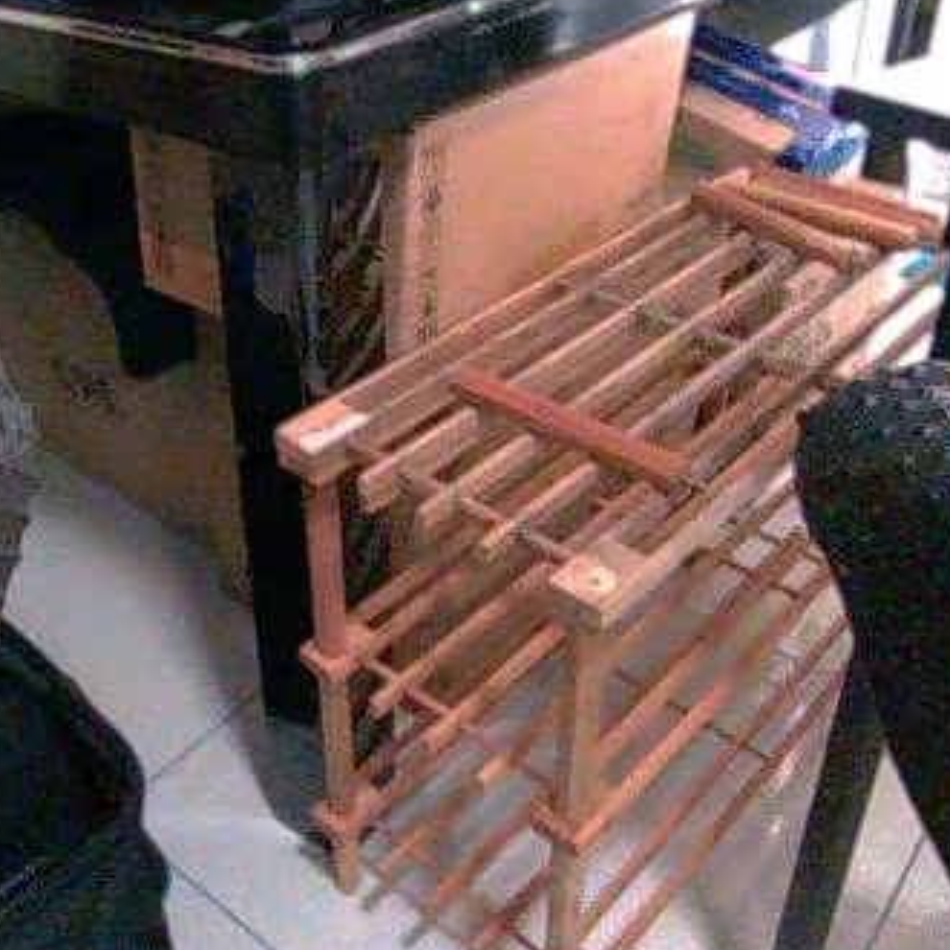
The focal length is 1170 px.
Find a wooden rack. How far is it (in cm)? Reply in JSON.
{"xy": [597, 646], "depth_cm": 62.3}
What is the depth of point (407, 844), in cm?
93.3
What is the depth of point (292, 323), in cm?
73.4
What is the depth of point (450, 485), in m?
0.68
